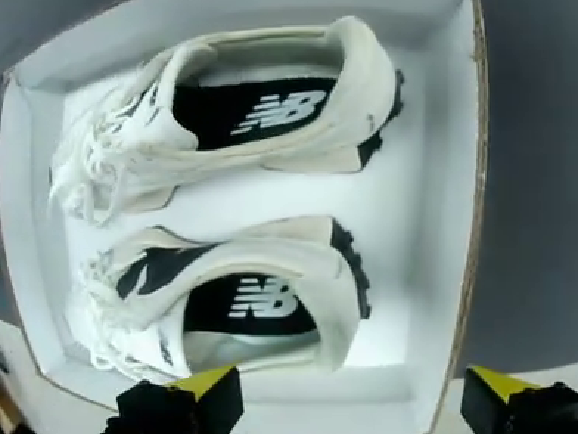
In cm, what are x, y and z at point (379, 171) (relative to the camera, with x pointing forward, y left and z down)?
(23.3, -6.9, -3.6)

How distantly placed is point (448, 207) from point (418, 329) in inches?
4.37

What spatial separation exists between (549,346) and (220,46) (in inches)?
15.79

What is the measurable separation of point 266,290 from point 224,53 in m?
0.148

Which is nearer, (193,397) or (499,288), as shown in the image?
(193,397)

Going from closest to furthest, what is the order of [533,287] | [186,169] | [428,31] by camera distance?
1. [186,169]
2. [428,31]
3. [533,287]

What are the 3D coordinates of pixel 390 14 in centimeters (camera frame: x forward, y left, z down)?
(16.4, -5.6, -13.4)

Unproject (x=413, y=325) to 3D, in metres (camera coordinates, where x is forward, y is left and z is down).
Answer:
(0.237, -0.104, 0.092)

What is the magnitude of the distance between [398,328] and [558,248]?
0.180m

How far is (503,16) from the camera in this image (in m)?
0.196

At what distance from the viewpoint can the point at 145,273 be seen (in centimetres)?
19.7

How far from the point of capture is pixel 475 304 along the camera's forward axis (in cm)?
23.6

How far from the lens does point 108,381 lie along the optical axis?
20.1cm

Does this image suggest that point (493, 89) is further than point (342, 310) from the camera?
Yes

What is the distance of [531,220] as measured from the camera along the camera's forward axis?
218mm

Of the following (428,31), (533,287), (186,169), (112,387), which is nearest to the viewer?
(186,169)

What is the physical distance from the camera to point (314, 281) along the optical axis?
0.520 feet

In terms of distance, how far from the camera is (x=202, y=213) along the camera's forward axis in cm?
26.0

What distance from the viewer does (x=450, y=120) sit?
163 millimetres

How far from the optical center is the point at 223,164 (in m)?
0.154

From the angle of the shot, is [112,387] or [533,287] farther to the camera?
[533,287]

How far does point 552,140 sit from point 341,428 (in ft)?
1.003

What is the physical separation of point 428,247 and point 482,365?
163mm
